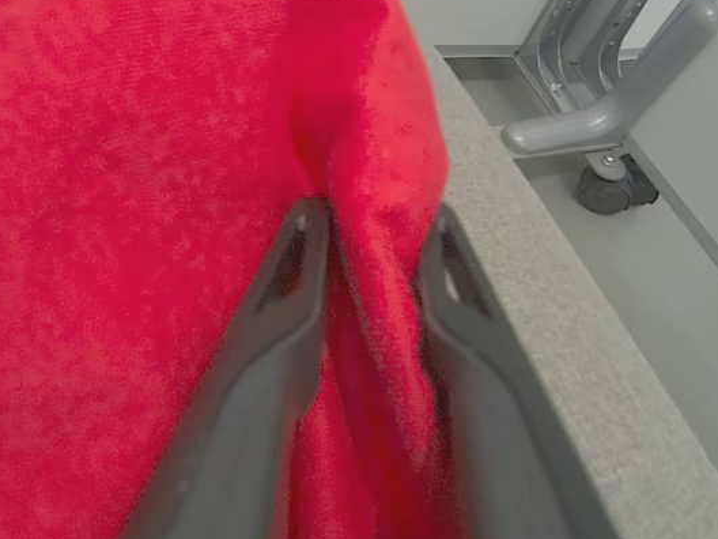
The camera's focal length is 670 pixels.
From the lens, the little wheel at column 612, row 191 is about 25.7 inches away.
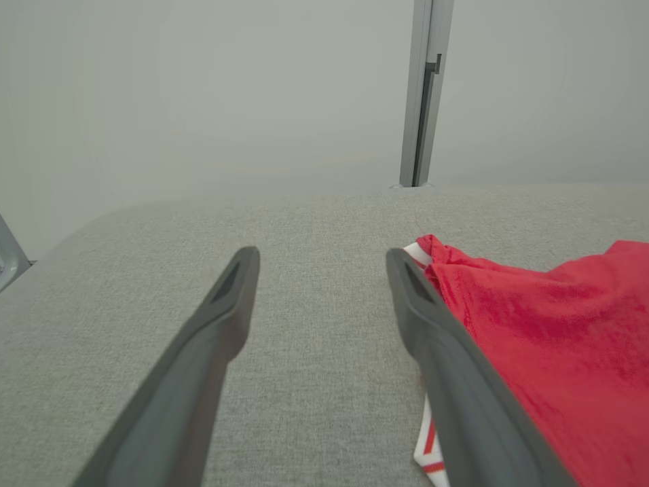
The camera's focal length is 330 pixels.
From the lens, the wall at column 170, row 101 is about 25.7 inches away.
